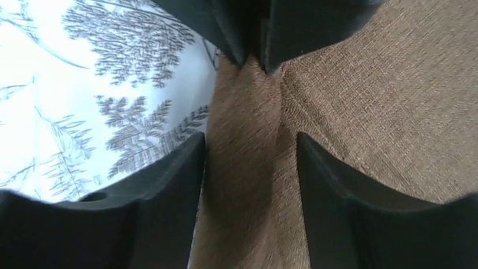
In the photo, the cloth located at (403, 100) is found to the right of the gripper.
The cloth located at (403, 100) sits 17 cm from the camera.
